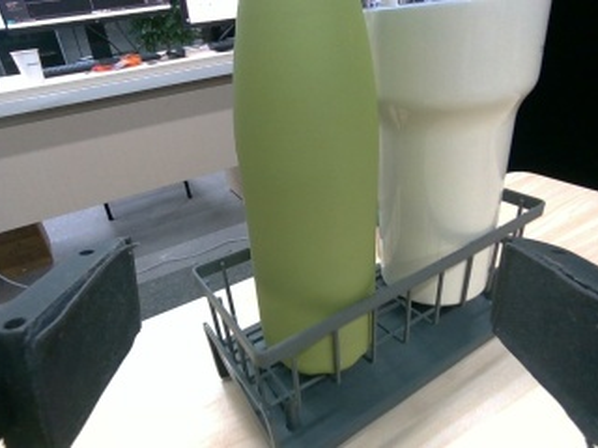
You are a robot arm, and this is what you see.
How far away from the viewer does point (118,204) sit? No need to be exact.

roughly 2166 mm

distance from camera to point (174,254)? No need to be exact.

roughly 1668 mm

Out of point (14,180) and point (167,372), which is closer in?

point (167,372)

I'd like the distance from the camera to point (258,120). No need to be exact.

roughly 163 mm

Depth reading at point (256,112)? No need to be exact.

roughly 162 mm

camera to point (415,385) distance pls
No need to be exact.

roughly 272 mm

